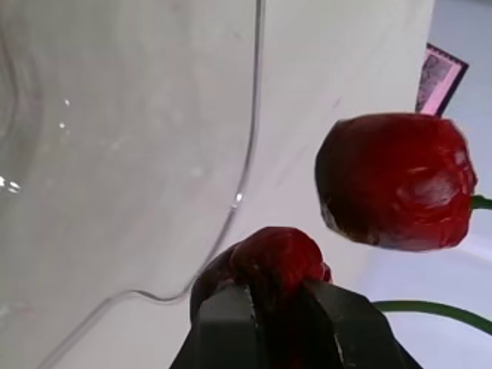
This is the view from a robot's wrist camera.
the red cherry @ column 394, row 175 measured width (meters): 0.028
